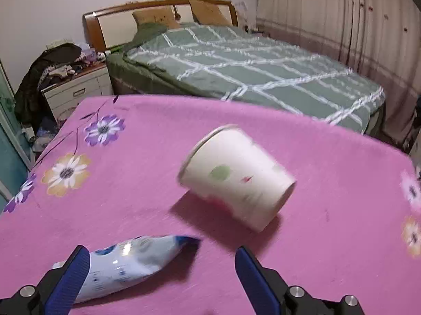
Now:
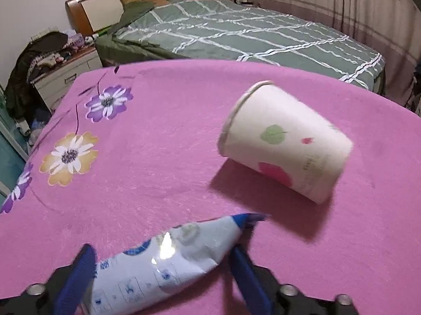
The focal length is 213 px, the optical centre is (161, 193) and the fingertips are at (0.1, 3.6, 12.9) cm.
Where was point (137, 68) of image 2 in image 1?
[133, 101]
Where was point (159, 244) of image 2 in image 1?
[121, 249]
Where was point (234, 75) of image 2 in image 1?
[216, 114]
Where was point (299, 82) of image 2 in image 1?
[273, 123]
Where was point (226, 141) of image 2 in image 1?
[184, 176]
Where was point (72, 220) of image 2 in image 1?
[61, 226]
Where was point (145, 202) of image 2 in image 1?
[119, 217]
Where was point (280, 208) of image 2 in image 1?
[226, 233]
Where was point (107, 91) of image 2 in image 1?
[104, 119]
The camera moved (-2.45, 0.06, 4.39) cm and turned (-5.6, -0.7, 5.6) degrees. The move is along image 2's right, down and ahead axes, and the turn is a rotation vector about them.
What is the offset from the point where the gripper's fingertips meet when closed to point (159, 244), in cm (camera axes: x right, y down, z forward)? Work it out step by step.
Match in image 1: (121, 249)
Lens distortion: small
Corrected for the turn = (121, 249) rotated by (5.6, 0.7, -5.6) degrees = (129, 231)
Disparity in x = 129 - 159 = -30 px
Pixels from centre = 129 - 161 = -32 px
Depth = (focal length * move right - pixels from centre * move ahead) / disparity = (213 * (-2.45) - (-32) * 4.39) / (-30) = (-521.85 - (-140.48)) / (-30) = -381.37 / (-30) = 12.7 cm
Right of the camera = (x - centre x) * depth / focal length = (159 - 161) * 12.7 / 213 = -0.1 cm
Down from the camera = (y - centre y) * depth / focal length = (244 - 193) * 12.7 / 213 = 3.0 cm
From the fingertips = (right, down, depth) - fingertips = (-0.1, 3.0, 12.7) - (0.1, 3.6, 12.9) = (-0.2, -0.6, -0.2) cm
Would the fingertips close on that exact spot? yes
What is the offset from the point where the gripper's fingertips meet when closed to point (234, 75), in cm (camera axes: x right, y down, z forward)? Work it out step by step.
Match in image 1: (216, 114)
Lens distortion: too large to triangulate
Depth ≈ 21.9 cm
Right of the camera ≈ 8.9 cm
Down from the camera ≈ -14.4 cm
From the fingertips = (right, down, depth) - fingertips = (8.9, -14.4, 21.9) - (0.1, 3.6, 12.9) = (8.8, -18.0, 9.0) cm
Would the fingertips close on that exact spot? no
